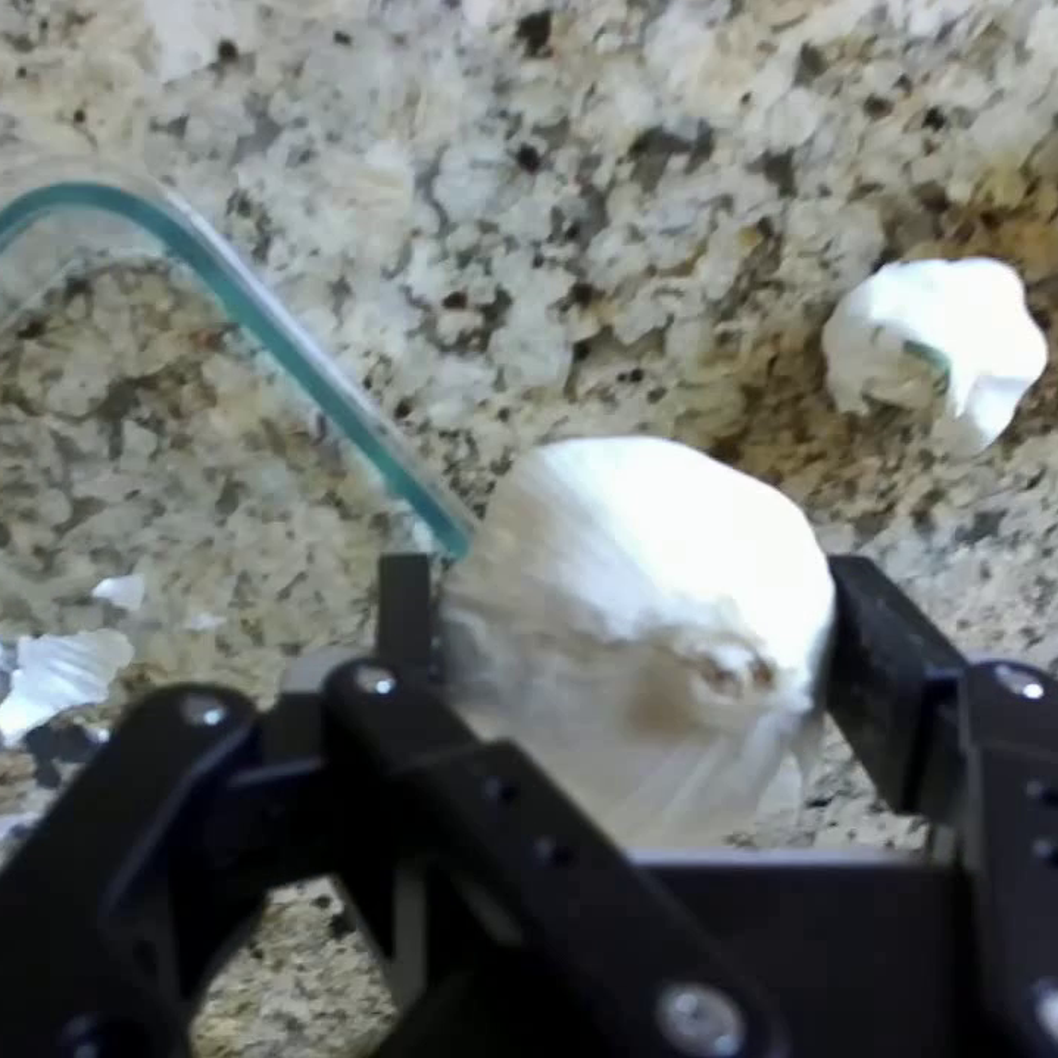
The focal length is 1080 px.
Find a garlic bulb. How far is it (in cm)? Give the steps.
Pixel: (639, 589)
Edge pixels: (467, 555), (820, 724)
Apparent size = sqrt((820 - 467)^2 + (724 - 555)^2) = 391 px
Actual size: about 5.1 cm
Depth = focal length * actual size / apparent size = 1080 * 5.1 / 391 = 14.1 cm
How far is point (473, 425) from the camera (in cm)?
29.8
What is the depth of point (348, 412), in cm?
23.0
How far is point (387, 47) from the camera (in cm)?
25.5
